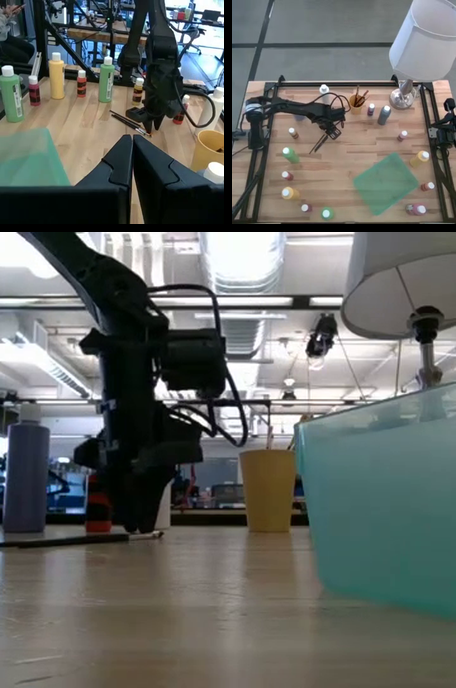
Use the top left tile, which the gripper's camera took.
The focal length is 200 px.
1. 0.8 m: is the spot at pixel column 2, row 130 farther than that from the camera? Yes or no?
No
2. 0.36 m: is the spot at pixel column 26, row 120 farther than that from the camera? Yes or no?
Yes
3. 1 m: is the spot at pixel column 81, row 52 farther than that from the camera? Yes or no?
Yes
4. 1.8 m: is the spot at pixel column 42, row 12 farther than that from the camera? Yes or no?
No
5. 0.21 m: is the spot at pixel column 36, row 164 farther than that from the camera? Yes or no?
Yes
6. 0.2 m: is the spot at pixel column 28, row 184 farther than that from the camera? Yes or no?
Yes
